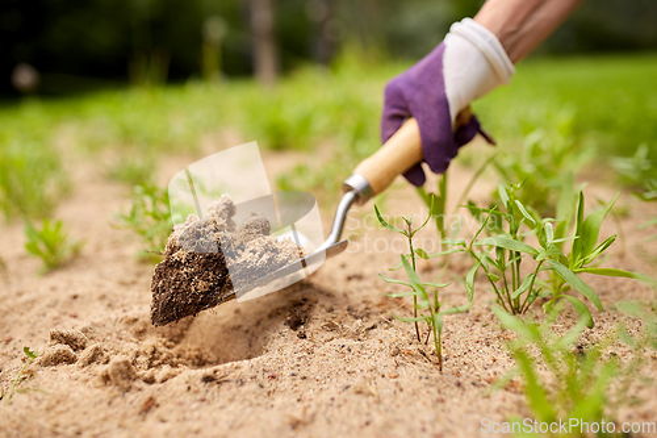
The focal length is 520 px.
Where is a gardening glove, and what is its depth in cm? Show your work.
Location: (446, 94)
Endpoints: (404, 175), (486, 29)
Span in pixels = sqrt((486 - 404)^2 + (175 - 29)^2) = 167 px
True span: about 16.9 cm
Depth = focal length * true span / span in pixels = 520 * 16.9 / 167 = 52.6 cm
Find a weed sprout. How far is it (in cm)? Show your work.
Location: (419, 288)
Endpoints: (375, 204), (442, 370)
Span in pixels = sqrt((442 - 375)^2 + (370 - 204)^2) = 179 px
True span: about 13.9 cm
Depth = focal length * true span / span in pixels = 520 * 13.9 / 179 = 40.4 cm
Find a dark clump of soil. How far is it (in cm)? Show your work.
Location: (213, 262)
Endpoints: (151, 303), (270, 228)
Span in pixels = sqrt((270 - 151)^2 + (303 - 228)^2) = 141 px
True span: about 12.1 cm
Depth = focal length * true span / span in pixels = 520 * 12.1 / 141 = 44.6 cm
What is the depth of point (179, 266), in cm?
44.8
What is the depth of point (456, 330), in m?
0.456
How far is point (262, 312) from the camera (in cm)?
50.6
